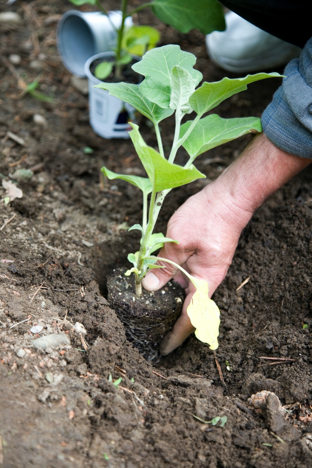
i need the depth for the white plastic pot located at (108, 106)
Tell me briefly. About 79.4 centimeters.
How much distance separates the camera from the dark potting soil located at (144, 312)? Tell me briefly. About 58.6 centimeters from the camera.
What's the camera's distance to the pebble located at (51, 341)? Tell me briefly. Depth: 51.2 centimeters.
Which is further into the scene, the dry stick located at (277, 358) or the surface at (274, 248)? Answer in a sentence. The farther one is the surface at (274, 248).
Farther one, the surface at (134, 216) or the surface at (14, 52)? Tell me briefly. The surface at (14, 52), I'd say.
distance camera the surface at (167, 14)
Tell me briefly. Roughly 73.9 centimeters from the viewpoint.
